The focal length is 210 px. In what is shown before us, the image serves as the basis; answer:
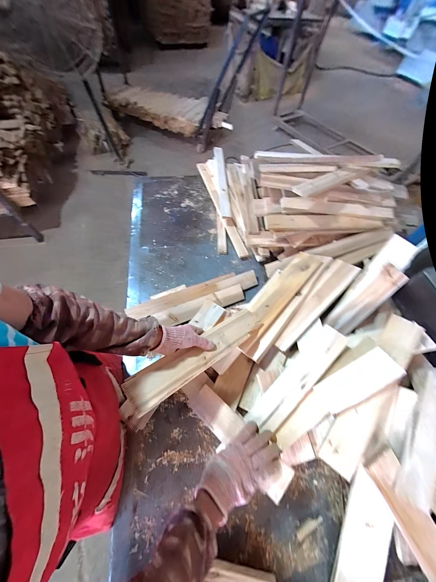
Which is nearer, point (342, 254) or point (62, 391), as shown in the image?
point (62, 391)

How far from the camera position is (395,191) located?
2.613 feet

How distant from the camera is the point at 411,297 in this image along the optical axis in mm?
591

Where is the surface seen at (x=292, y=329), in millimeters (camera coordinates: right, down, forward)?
(222, 114, 626)

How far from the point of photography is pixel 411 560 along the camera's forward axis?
443mm

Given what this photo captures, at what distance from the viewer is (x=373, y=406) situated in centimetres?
46.8

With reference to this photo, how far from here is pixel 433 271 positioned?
0.538 meters

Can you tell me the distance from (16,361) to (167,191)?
3.321ft

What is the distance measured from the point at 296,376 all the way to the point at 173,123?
256.8 cm

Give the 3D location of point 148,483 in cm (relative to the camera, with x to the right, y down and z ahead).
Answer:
(-16.6, 46.2, 50.5)

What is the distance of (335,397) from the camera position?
496 mm

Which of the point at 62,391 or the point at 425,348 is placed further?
the point at 425,348

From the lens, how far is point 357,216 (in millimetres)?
752

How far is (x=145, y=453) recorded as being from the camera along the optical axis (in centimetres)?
53.4

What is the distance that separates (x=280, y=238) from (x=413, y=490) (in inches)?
27.34

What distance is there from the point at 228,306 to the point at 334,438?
0.442m

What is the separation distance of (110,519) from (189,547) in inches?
10.22

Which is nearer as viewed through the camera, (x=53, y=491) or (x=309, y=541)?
(x=53, y=491)

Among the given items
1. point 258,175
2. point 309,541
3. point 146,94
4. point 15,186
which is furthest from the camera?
point 146,94

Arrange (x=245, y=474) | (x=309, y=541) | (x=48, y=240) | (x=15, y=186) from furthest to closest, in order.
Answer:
(x=48, y=240) > (x=15, y=186) > (x=309, y=541) > (x=245, y=474)

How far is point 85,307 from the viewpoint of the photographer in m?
0.375

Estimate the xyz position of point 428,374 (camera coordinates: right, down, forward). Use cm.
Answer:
(47.8, 18.9, 47.7)

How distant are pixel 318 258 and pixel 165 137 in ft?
8.200
